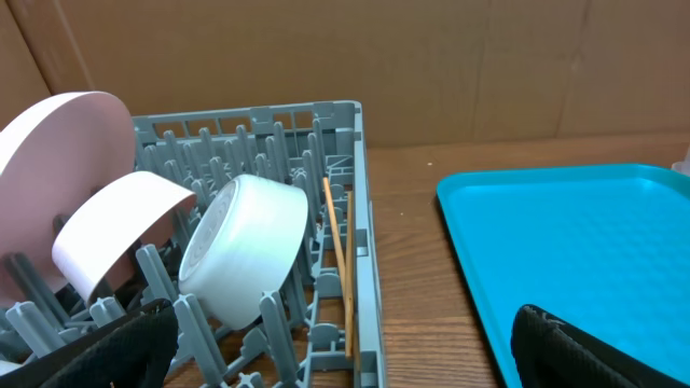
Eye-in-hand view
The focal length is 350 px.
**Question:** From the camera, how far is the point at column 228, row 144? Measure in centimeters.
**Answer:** around 42.9cm

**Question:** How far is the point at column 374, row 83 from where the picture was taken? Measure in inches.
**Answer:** around 22.1in

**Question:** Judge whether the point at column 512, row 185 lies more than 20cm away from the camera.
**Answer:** yes

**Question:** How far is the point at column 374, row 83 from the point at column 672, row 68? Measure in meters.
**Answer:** around 0.452m

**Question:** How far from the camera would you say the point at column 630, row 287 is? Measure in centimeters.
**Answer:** around 30.1cm

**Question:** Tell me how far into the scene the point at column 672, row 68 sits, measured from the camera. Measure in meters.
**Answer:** around 0.528m

